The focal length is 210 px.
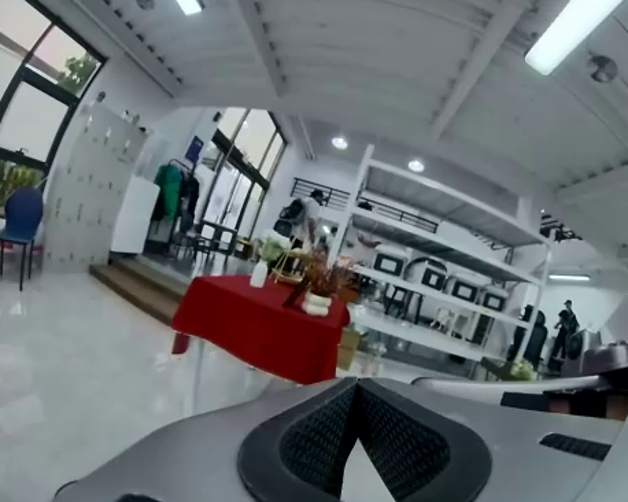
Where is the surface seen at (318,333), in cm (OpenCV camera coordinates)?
(1.1, 28.3, 67.6)

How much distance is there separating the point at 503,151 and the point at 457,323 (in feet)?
11.234

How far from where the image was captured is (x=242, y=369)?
1.415 meters

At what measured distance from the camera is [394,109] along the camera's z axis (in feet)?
6.785

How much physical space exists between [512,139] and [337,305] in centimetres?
251.3

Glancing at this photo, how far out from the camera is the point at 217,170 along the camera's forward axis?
476.7 centimetres

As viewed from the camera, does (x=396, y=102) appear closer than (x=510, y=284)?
No

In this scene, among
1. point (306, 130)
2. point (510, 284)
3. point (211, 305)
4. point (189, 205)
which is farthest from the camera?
point (306, 130)

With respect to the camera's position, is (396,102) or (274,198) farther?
(274,198)

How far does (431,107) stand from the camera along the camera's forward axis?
179.6 cm

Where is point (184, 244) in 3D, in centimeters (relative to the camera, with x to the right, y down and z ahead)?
(-230.2, -14.9, 353.9)

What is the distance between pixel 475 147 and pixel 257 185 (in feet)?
19.403

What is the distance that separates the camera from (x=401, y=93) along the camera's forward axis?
1825mm

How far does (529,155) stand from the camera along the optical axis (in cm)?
151.5

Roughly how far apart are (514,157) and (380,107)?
1.698m

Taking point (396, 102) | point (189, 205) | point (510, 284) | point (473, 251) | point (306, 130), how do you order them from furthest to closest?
1. point (306, 130)
2. point (189, 205)
3. point (396, 102)
4. point (510, 284)
5. point (473, 251)

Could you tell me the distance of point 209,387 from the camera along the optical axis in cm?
110.9

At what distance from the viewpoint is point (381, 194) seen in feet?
6.944

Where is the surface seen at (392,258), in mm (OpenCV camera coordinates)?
(624, 53, 1572)

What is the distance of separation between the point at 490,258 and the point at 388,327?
1.019 m

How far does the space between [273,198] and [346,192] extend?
8.173ft

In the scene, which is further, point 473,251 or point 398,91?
point 398,91

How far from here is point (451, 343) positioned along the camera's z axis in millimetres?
1402
